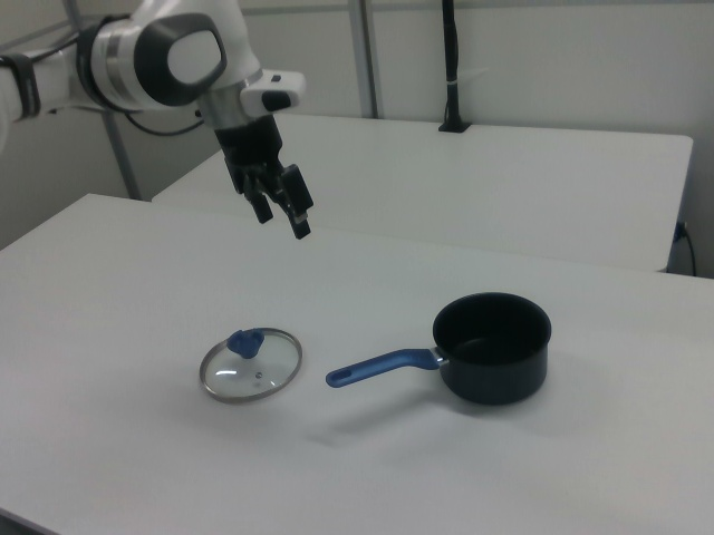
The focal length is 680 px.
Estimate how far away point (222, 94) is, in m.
0.780
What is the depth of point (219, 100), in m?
0.785
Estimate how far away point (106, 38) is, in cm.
70.7
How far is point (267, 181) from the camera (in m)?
0.860
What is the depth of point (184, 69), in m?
0.699
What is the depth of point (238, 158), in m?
0.834
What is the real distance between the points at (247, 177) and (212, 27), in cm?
20.8
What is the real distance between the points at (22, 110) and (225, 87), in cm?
21.4
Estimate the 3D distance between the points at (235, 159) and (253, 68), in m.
0.113
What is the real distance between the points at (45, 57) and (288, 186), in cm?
29.7
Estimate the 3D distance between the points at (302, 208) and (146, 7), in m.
0.287
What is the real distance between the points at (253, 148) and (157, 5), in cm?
19.5
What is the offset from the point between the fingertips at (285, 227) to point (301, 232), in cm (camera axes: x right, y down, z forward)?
2.7, 0.9, -4.9
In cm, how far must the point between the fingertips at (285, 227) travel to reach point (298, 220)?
6.4
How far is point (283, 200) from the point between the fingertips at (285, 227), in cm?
7.5
